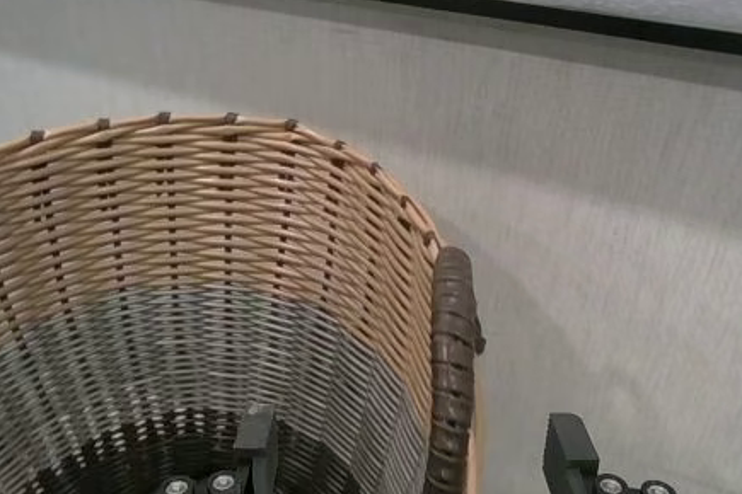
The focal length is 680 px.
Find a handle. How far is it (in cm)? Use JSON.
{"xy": [447, 384], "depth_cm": 18.4}
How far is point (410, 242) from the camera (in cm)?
37.1
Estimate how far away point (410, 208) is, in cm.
36.8
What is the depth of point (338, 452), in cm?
51.2
